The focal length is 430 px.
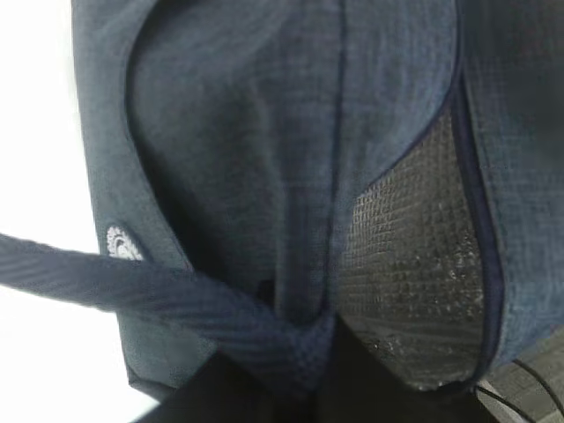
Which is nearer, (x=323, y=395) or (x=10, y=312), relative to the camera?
(x=323, y=395)

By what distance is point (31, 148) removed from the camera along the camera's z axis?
280 mm

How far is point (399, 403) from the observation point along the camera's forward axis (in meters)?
0.066

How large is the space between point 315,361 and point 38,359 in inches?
10.45

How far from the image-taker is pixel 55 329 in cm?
27.9

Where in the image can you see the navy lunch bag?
[237,131]

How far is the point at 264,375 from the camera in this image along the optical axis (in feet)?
0.242

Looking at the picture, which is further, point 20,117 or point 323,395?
point 20,117

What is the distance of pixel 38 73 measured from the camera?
28.2 centimetres

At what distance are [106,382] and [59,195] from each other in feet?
0.411

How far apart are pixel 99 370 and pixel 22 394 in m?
0.047

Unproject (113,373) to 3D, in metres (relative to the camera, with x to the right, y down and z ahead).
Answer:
(-0.111, 0.115, 0.286)

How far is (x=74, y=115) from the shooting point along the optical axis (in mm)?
286

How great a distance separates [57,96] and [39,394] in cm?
19.0

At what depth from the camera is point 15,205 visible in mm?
277

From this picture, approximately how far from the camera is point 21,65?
280 millimetres

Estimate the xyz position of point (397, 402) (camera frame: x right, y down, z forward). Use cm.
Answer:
(1.7, 3.1, 6.6)
